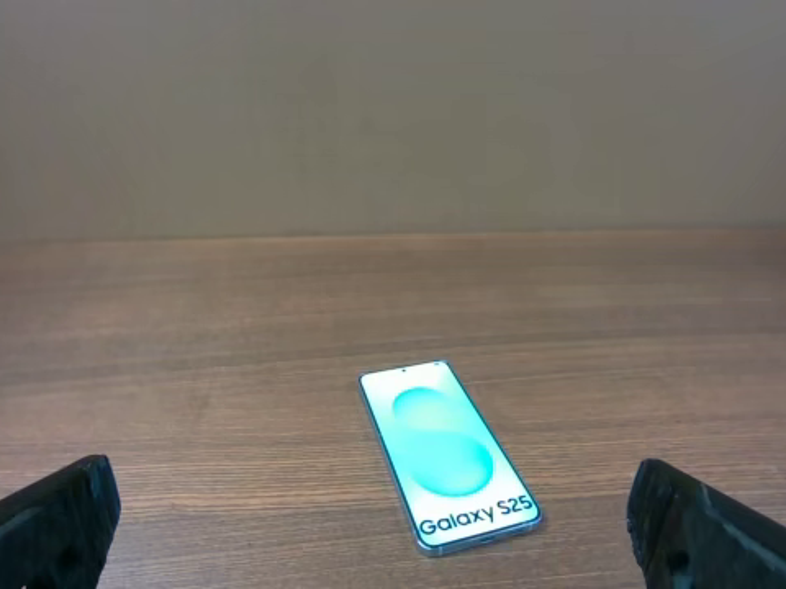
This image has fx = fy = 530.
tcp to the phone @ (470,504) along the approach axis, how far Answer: Close to 136 millimeters.
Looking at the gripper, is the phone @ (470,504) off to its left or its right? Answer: My answer: right.
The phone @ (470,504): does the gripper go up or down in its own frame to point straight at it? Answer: The gripper should go down.
